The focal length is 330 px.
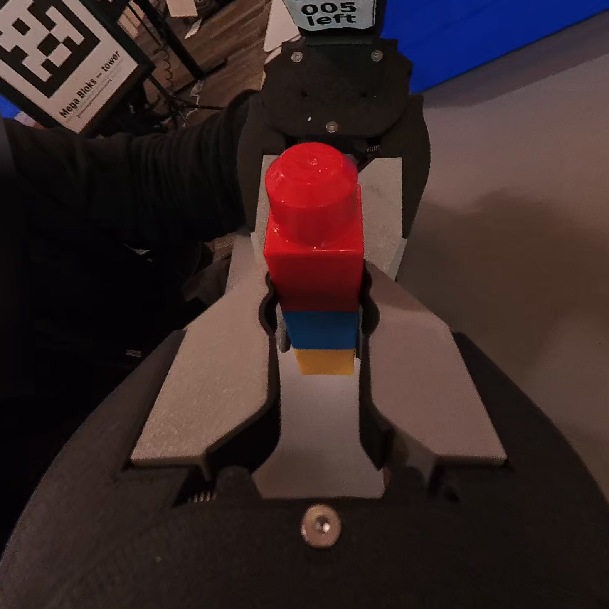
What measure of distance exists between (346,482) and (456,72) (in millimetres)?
372

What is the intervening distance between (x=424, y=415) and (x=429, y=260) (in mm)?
203

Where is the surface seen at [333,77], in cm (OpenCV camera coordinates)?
(1.5, -11.4, 16.4)

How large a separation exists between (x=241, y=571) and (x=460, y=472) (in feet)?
0.130

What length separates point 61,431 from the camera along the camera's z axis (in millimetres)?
344

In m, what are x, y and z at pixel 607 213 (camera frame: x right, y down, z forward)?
(0.195, -0.058, 0.202)

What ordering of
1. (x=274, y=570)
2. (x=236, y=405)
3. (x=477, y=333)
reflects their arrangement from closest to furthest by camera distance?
(x=274, y=570) < (x=236, y=405) < (x=477, y=333)

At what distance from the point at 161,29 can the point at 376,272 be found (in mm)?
3286

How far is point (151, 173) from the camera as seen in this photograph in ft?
1.258

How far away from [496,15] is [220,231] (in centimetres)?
33.0

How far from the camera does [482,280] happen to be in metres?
0.225

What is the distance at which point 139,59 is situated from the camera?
70.1 centimetres

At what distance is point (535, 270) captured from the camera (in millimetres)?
210

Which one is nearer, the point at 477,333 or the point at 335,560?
the point at 335,560

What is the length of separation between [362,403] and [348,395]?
171 millimetres

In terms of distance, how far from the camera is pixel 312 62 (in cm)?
16.7

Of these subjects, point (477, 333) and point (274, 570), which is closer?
point (274, 570)

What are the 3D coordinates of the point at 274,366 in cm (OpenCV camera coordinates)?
(-0.7, 1.5, 8.4)

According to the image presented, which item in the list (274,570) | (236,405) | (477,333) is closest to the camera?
(274,570)

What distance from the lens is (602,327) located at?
0.593 feet

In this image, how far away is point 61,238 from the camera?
0.382 m

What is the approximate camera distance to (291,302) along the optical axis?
0.417 ft
